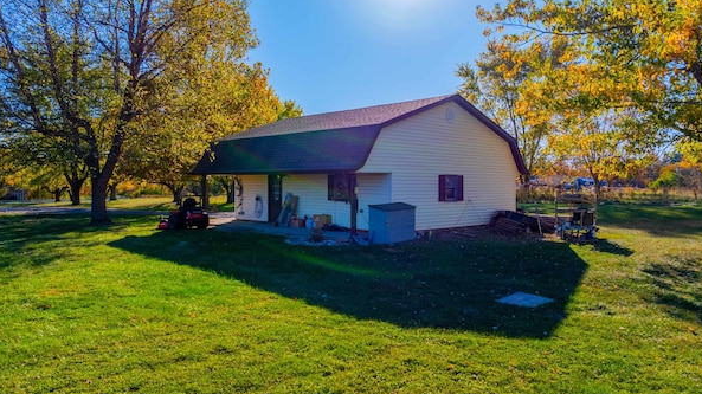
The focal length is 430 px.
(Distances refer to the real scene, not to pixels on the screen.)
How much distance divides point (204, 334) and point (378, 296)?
2.71 meters

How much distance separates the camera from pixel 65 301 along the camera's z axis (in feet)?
20.8

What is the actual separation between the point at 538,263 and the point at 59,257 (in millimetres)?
10828

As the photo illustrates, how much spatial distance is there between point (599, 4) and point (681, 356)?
9.07 meters

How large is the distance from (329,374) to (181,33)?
16.6 metres

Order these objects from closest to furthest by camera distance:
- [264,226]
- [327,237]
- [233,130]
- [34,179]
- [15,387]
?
[15,387]
[327,237]
[264,226]
[233,130]
[34,179]

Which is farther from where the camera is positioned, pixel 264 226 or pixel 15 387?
pixel 264 226

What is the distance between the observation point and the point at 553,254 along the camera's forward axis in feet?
34.6

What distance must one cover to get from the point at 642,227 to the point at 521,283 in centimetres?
1331

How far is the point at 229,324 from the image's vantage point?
534 centimetres

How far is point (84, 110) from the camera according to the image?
1464cm

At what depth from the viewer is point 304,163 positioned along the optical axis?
1397 centimetres

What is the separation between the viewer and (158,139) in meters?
15.7

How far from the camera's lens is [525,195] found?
33.1m

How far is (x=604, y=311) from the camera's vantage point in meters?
5.99

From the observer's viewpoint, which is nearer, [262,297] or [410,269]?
[262,297]

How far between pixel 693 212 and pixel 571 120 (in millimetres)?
17526

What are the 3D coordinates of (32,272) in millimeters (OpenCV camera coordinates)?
(-6105, 1454, 8352)

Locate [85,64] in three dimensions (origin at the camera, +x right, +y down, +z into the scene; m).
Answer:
(-9.32, -4.66, 15.32)

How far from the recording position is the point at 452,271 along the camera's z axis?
8.54 meters

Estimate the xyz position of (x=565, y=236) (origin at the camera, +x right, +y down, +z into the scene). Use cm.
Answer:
(663, 121, 1336)

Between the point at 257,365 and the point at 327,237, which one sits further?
the point at 327,237

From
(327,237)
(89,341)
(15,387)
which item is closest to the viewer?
(15,387)
